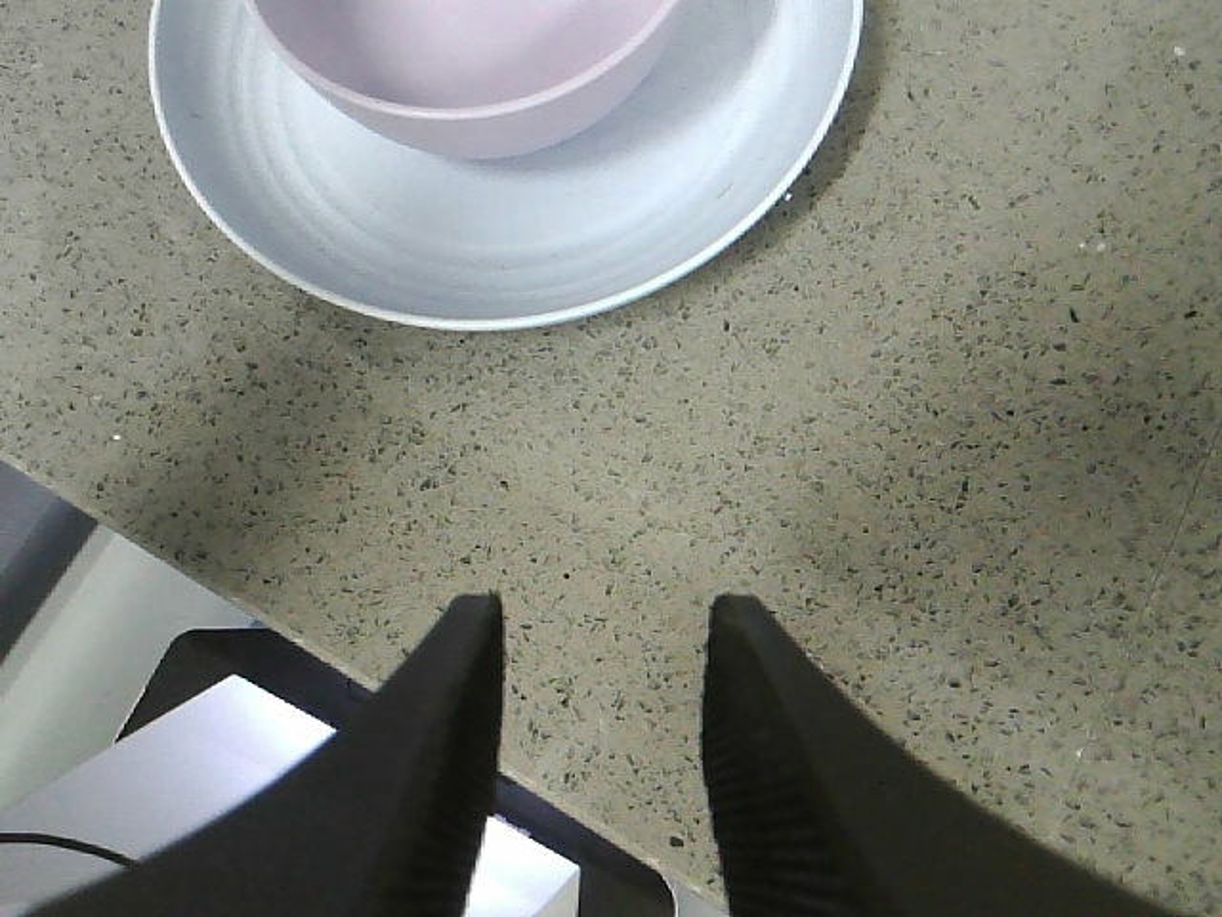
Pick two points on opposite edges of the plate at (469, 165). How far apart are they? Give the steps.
True size ≈ 18.3 cm
Opposite edges: (176, 165), (804, 165)
Size in pixels = 804 − 176 = 628 px
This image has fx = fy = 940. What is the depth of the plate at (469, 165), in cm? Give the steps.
Depth = focal length × true size / size in pixels = 940 × 18.3 / 628 = 27.4 cm
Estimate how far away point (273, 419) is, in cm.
28.5
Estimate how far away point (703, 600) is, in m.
0.260
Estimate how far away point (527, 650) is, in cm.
25.9
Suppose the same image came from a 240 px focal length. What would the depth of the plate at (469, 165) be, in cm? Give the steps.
Depth = focal length × true size / size in pixels = 240 × 18.3 / 628 = 7.0 cm
